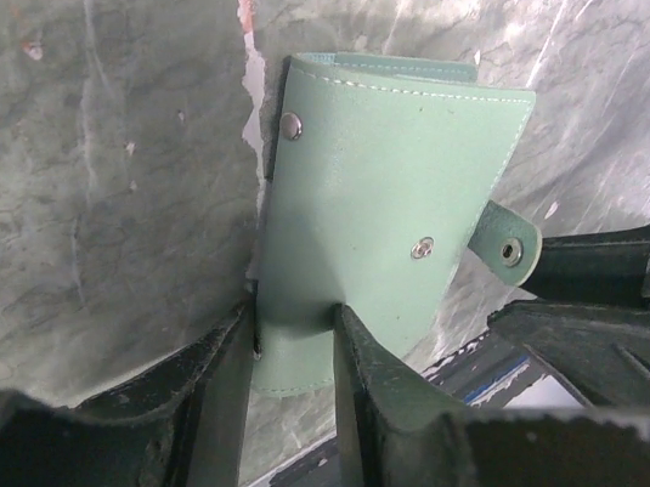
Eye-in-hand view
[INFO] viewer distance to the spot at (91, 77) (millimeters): 93
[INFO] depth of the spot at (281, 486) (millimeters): 222
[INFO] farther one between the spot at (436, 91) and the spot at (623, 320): spot at (623, 320)
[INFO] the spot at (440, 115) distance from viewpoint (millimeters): 122
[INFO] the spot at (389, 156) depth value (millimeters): 121
